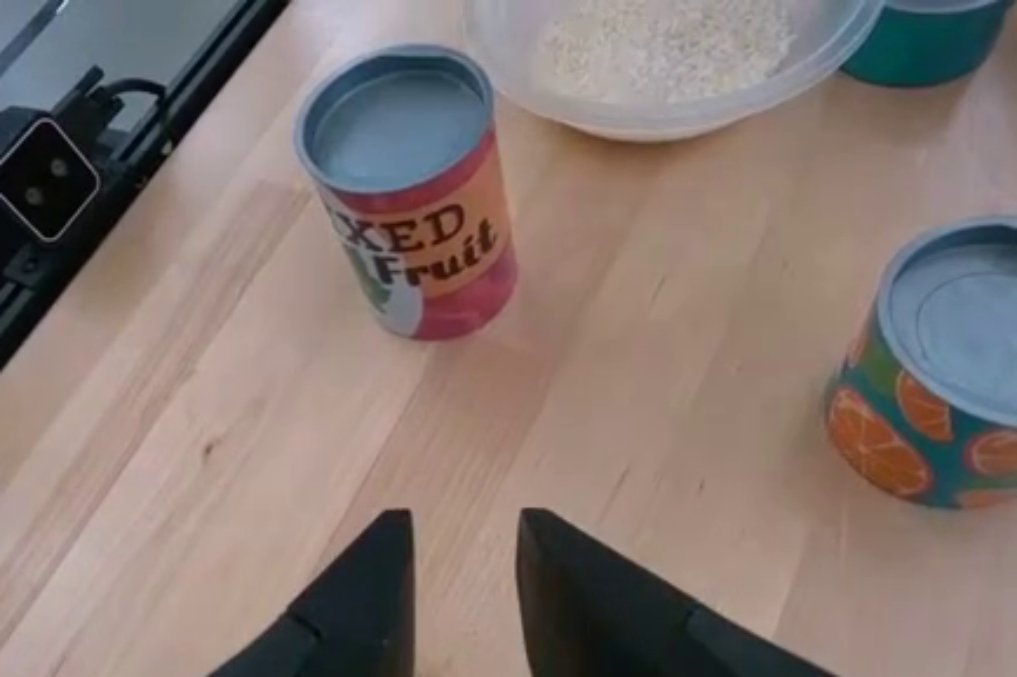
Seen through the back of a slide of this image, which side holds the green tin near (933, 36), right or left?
left
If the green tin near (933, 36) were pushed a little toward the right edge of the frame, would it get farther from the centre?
yes
